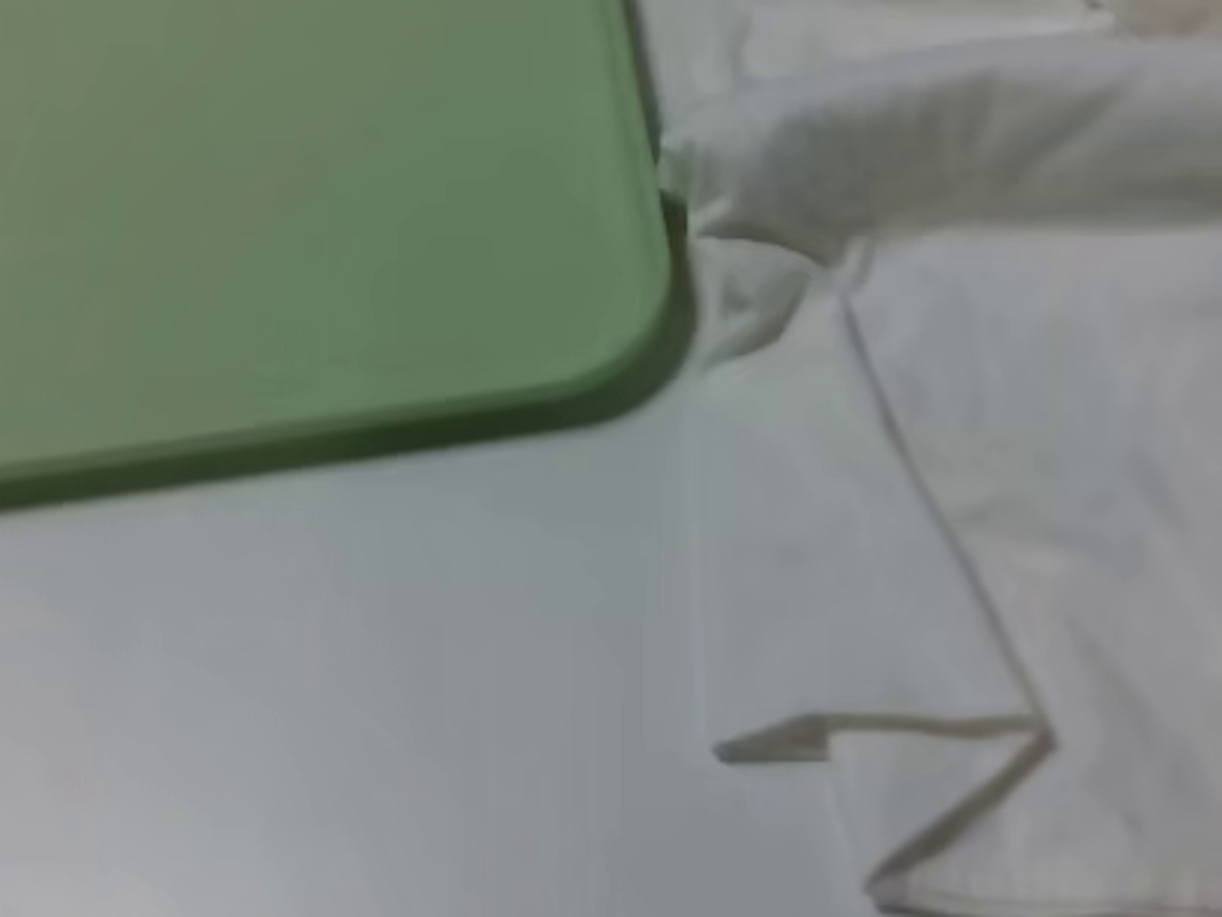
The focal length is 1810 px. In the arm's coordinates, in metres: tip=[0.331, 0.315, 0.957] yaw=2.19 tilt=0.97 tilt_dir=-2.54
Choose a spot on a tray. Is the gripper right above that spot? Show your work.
Tray: at (132, 55)
Spot straight below the gripper: below the picture
Error right in the picture ~ -0.127 m
Error up in the picture ~ 0.278 m
Picture right, in the arm's axes = (cos(yaw), sin(yaw)) = (cos(2.19), sin(2.19)) = (-0.580, 0.814)
Picture up, in the arm's axes = (-sin(yaw), cos(yaw)) = (-0.814, -0.580)
Move = error right * picture right + error up * picture up = -0.127 * (-0.580, 0.814) + 0.278 * (-0.814, -0.580) = (-0.153, -0.265) m
Goal = tip + move = (0.331, 0.315) + (-0.153, -0.265) = (0.178, 0.050) m
Distance to move = sqrt((-0.153)**2 + (-0.265)**2) = 0.306 m
Lined up (within 0.02 m)? 0.306 >= 0.02, so no
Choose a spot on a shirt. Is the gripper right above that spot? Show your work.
Shirt: at (1175, 413)
Spot straight below the gripper: below the picture
Error right in the picture ~ 0.123 m
Error up in the picture ~ 0.175 m
Picture right, in the arm's axes = (cos(yaw), sin(yaw)) = (cos(2.19), sin(2.19)) = (-0.580, 0.814)
Picture up, in the arm's axes = (-sin(yaw), cos(yaw)) = (-0.814, -0.580)
Move = error right * picture right + error up * picture up = 0.123 * (-0.580, 0.814) + 0.175 * (-0.814, -0.580) = (-0.214, -0.001) m
Goal = tip + move = (0.331, 0.315) + (-0.214, -0.001) = (0.117, 0.314) m
Distance to move = sqrt((-0.214)**2 + (-0.001)**2) = 0.214 m
Lined up (within 0.02 m)? 0.214 >= 0.02, so no
